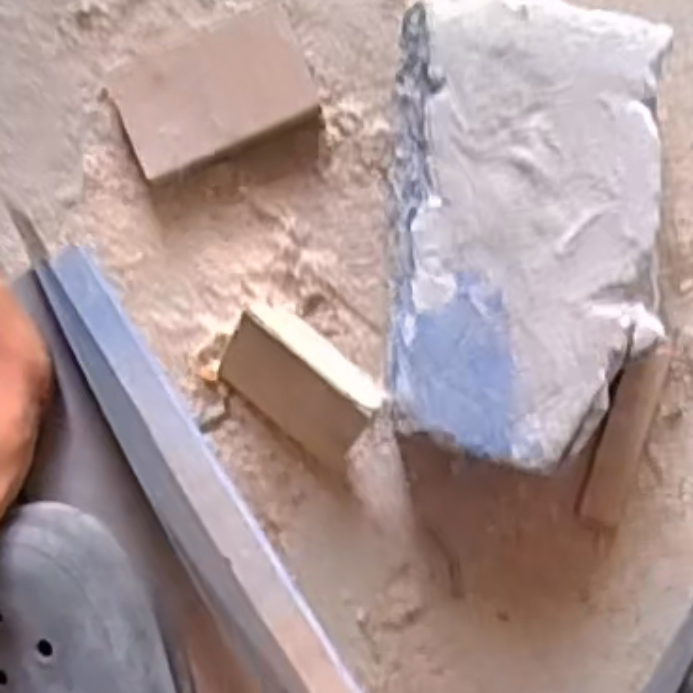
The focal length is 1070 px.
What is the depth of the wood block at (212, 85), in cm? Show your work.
Edge pixels: (122, 129), (301, 53)
Real size ≈ 10.1 cm
Size in pixels = sqrt((301 - 122)^2 + (129 - 53)^2) = 194 px
Distance = focal length * real size / size in pixels = 1070 * 10.1 / 194 = 55.7 cm
